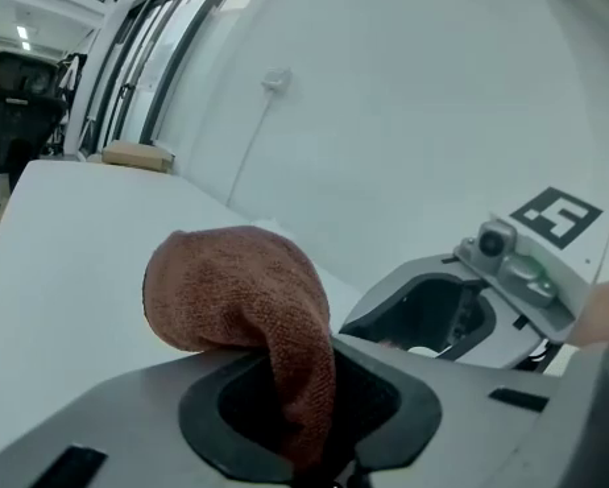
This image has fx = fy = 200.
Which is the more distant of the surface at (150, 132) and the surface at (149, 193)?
Between the surface at (150, 132) and the surface at (149, 193), the object deeper in the scene is the surface at (150, 132).
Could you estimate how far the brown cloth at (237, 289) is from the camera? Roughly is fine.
The camera is separated from the brown cloth at (237, 289) by 0.08 meters.
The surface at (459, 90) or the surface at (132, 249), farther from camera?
As for the surface at (459, 90) and the surface at (132, 249), the farther away is the surface at (459, 90).
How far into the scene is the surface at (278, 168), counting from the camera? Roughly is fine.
The distance from the camera to the surface at (278, 168) is 0.65 meters.
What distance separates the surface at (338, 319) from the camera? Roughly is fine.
From where the picture was taken, the surface at (338, 319) is about 0.37 meters away.
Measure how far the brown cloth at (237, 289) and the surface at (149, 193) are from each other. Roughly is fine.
As the crow flies, the brown cloth at (237, 289) to the surface at (149, 193) is 0.61 meters.
